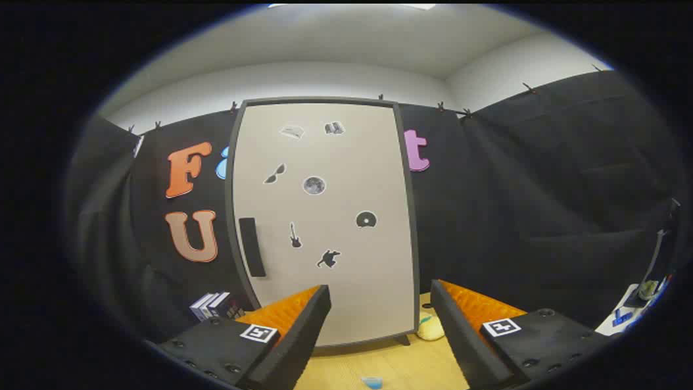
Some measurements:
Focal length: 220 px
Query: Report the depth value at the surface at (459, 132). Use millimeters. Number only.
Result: 1203
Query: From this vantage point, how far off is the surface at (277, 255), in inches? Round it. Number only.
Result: 15
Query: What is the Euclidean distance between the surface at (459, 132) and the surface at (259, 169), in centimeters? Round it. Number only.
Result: 126
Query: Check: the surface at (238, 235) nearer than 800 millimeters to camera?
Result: yes
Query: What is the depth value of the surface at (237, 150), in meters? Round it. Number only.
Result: 0.40
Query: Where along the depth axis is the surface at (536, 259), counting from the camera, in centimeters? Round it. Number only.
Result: 76
